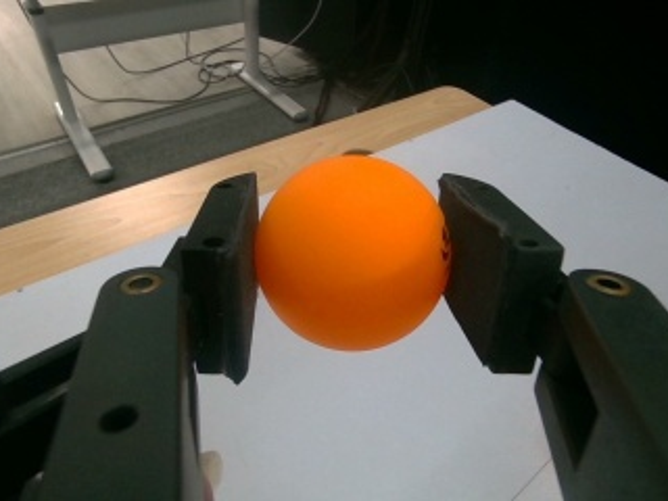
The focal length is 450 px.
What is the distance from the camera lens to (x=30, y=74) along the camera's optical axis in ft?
6.350

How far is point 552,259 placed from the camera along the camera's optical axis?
0.081 metres

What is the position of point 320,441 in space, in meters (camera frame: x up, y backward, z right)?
(-0.113, -0.267, -0.008)

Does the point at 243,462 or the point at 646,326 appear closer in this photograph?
the point at 646,326

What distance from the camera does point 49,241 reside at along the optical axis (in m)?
0.386

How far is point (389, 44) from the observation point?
1717mm

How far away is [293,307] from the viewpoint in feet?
0.323

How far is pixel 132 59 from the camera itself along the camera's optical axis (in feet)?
6.965

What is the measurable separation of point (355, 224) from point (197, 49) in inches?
98.21

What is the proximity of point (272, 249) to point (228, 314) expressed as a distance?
2.0 centimetres

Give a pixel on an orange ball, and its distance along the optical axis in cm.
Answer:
[351, 251], 9.2 cm

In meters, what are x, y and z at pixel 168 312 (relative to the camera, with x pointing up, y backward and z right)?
(-0.010, -0.069, -0.026)

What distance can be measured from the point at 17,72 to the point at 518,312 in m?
2.470

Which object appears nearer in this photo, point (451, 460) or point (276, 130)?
point (451, 460)

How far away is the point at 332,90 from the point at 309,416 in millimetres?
1981

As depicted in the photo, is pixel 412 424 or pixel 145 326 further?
pixel 412 424

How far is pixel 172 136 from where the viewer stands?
1705 mm

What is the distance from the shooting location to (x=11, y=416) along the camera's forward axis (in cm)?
6.4
